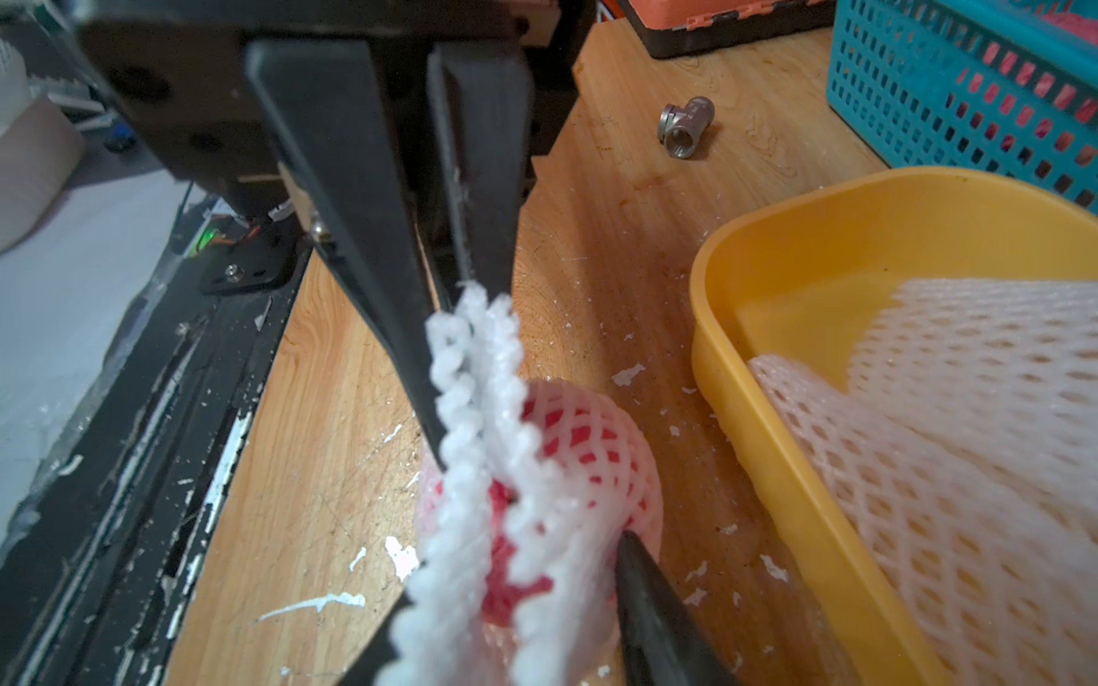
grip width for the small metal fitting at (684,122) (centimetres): 4
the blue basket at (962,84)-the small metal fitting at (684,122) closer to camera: blue basket
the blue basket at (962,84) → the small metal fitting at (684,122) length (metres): 0.15
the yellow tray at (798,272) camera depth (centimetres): 21
